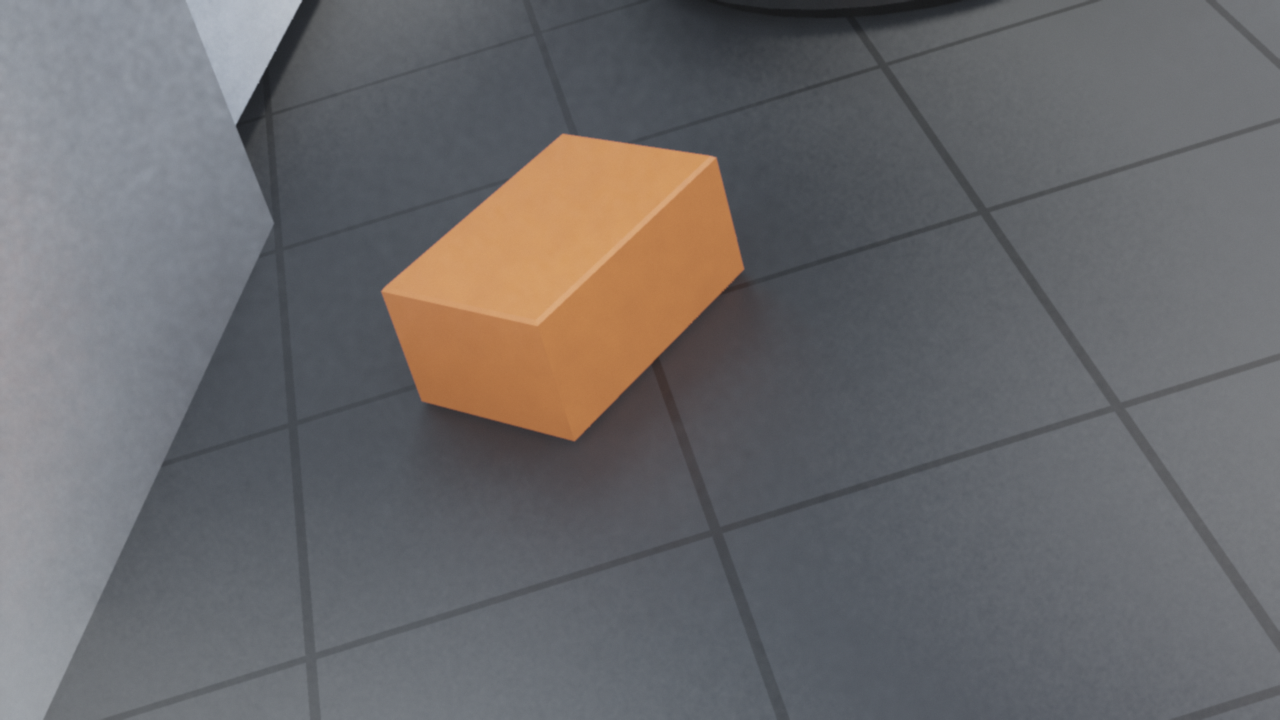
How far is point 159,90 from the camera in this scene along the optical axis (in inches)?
13.66

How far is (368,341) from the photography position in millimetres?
346

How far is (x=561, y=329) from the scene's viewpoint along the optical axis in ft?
0.986

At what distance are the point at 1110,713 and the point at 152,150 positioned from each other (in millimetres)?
184

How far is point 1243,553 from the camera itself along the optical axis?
0.256 metres

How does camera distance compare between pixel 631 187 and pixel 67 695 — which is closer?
pixel 67 695

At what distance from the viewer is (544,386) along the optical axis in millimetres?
304

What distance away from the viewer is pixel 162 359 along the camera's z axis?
335 millimetres

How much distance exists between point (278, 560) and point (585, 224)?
0.222 feet

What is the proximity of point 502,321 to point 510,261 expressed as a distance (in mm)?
14

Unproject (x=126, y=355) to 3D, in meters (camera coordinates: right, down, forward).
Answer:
(-0.080, -0.001, 0.323)

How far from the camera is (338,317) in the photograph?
0.354 metres

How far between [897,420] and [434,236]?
0.357 feet

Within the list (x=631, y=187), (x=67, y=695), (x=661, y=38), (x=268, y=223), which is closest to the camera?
(x=67, y=695)

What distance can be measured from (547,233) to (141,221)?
69 mm

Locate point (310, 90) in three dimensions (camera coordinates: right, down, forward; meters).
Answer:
(-0.068, -0.056, 0.432)

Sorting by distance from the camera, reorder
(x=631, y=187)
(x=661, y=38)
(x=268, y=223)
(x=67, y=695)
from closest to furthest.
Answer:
(x=67, y=695) → (x=631, y=187) → (x=268, y=223) → (x=661, y=38)

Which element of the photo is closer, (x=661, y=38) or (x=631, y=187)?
(x=631, y=187)

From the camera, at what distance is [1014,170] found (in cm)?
34.1

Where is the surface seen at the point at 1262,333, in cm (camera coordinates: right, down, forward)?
(8.7, -0.4, 29.1)

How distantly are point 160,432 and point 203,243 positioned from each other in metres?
0.040

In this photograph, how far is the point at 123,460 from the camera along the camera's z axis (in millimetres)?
318
